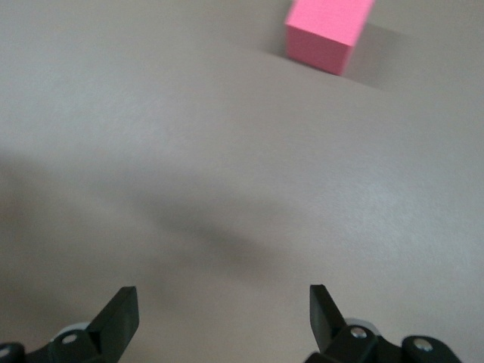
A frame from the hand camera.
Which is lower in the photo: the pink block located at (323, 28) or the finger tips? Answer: the finger tips
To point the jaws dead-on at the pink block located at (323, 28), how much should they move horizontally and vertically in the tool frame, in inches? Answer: right by 3.1 inches, up by 7.0 inches
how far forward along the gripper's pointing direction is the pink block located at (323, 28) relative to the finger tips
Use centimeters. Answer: 10.0 centimeters
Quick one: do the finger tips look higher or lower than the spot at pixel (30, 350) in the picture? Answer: higher
